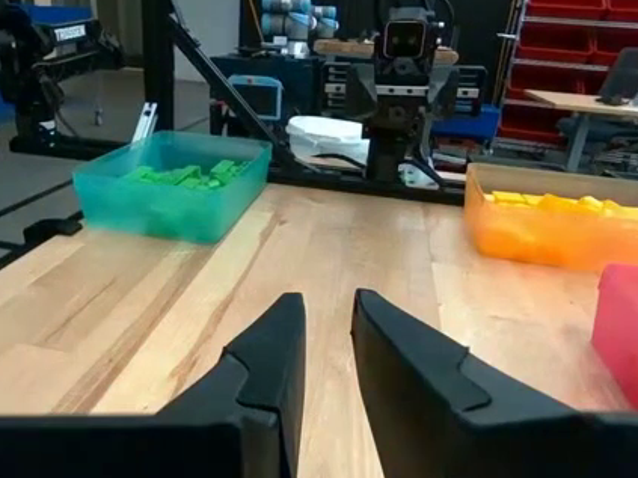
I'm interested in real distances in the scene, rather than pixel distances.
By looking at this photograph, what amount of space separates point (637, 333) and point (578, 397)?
2.39 inches

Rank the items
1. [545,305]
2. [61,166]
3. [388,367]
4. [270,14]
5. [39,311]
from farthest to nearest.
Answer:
[61,166]
[270,14]
[545,305]
[39,311]
[388,367]

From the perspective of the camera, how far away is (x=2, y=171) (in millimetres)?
3243

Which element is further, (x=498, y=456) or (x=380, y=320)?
(x=380, y=320)

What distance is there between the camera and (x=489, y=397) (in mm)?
65

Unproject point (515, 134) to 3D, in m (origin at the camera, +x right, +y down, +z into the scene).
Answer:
(1.593, -0.853, 4.094)

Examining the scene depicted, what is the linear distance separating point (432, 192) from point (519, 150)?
3.627m

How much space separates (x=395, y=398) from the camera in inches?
3.14

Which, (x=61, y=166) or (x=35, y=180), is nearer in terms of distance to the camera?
(x=35, y=180)

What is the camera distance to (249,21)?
4805 mm

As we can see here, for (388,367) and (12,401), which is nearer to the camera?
(388,367)

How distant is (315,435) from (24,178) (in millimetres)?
3520

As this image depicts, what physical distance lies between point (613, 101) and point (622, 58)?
0.484 m

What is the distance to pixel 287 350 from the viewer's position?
0.252 feet

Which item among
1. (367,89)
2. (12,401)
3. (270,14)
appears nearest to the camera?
(12,401)

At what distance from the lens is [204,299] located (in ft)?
1.441

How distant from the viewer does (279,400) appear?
0.210 feet

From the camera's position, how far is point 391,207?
2.340 feet

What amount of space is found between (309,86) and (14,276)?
2.450m

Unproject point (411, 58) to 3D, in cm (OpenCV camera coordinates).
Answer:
(10.4, -20.7, 56.2)

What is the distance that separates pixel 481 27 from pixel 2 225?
149.64 inches

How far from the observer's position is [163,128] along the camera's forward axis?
763mm

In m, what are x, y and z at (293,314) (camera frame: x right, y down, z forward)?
(-0.005, 0.014, 0.094)
